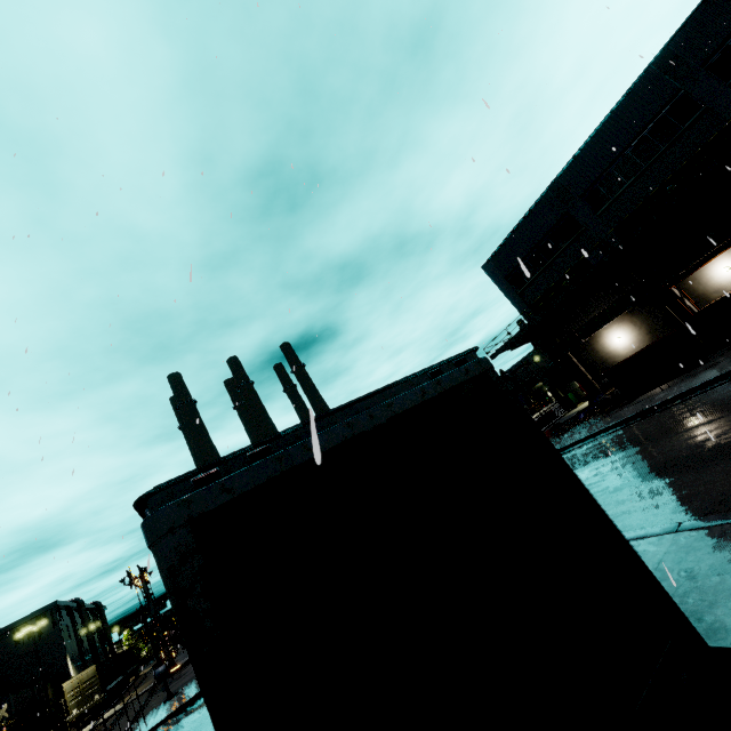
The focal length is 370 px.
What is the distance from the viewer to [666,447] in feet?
36.1

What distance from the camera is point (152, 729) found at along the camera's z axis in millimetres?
16094

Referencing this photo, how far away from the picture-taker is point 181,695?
63.0ft

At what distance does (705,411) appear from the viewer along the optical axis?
1194 cm

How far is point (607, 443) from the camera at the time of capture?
1591 cm

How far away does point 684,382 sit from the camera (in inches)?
658

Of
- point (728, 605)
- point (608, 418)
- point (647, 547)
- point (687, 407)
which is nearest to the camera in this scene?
point (728, 605)

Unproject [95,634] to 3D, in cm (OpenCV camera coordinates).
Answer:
(-5524, 5501, 7475)

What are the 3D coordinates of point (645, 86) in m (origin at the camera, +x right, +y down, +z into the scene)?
(16.54, -16.48, 21.56)

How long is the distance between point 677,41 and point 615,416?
20858 millimetres

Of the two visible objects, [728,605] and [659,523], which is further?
[659,523]

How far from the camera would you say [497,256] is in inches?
1259

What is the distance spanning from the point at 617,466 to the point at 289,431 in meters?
13.6

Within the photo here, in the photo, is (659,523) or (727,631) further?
(659,523)

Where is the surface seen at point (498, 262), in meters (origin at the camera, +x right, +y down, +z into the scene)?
(11.67, -9.07, 32.06)

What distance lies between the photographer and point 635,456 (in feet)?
39.2

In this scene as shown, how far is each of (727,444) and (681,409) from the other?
6.29 meters

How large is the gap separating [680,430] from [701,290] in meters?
16.1

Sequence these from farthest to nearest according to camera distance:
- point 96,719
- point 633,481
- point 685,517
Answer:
1. point 96,719
2. point 633,481
3. point 685,517

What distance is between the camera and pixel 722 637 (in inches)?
149

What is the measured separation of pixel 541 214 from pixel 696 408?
20.2 metres

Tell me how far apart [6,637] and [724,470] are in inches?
3265

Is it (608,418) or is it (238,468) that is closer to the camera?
(238,468)
